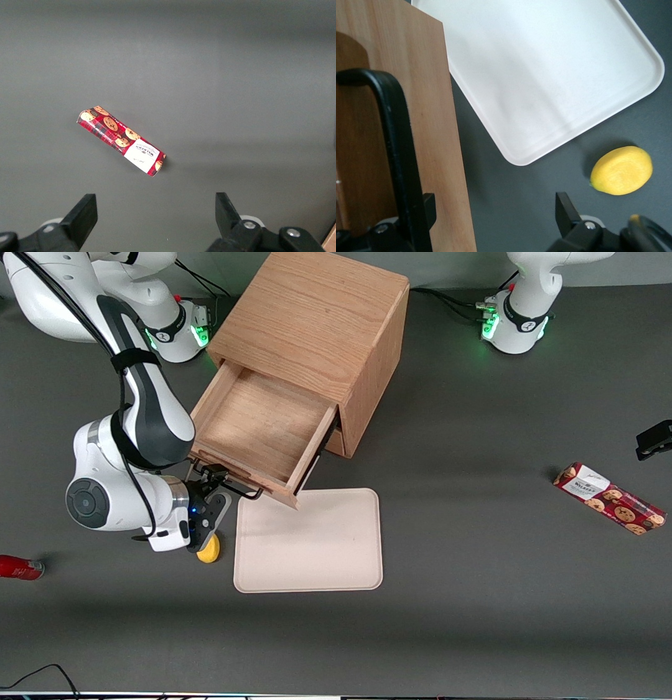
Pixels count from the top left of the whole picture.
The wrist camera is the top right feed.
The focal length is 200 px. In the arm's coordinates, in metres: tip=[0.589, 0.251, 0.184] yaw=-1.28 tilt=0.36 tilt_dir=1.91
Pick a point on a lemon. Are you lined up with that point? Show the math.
Lemon: pixel (621, 170)
Going straight down, the gripper lands at: (542, 140)
Gap right in the image ≈ 0.114 m
Gap up in the image ≈ -0.029 m
Image right, in the arm's axes = (cos(yaw), sin(yaw)) = (cos(-1.28), sin(-1.28)) = (0.287, -0.958)
Image up, in the arm's axes = (-sin(yaw), cos(yaw)) = (0.958, 0.287)
Move = gap right × image right + gap up × image up = 0.114 × (0.287, -0.958) + (-0.029) × (0.958, 0.287) = (0.005, -0.118) m
Goal = tip + move = (0.589, 0.251) + (0.005, -0.118) = (0.594, 0.133) m
Length of the move = √(0.005² + (-0.118)²) = 0.118 m
Lined up (within 0.02 m)? 0.118 ≥ 0.02, so no
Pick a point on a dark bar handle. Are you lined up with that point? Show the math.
Dark bar handle: pixel (396, 152)
Going straight down, the gripper lands at: (542, 140)
Gap right in the image ≈ -0.023 m
Gap up in the image ≈ 0.050 m, ignoring height (the point only appears below the landing spot because of the viewpoint)
Image right, in the arm's axes = (cos(yaw), sin(yaw)) = (cos(-1.28), sin(-1.28)) = (0.287, -0.958)
Image up, in the arm's axes = (-sin(yaw), cos(yaw)) = (0.958, 0.287)
Move = gap right × image right + gap up × image up = -0.023 × (0.287, -0.958) + 0.050 × (0.958, 0.287) = (0.041, 0.036) m
Goal = tip + move = (0.589, 0.251) + (0.041, 0.036) = (0.630, 0.287) m
Length of the move = √(0.041² + 0.036²) = 0.055 m
Lined up (within 0.02 m)? 0.055 ≥ 0.02, so no
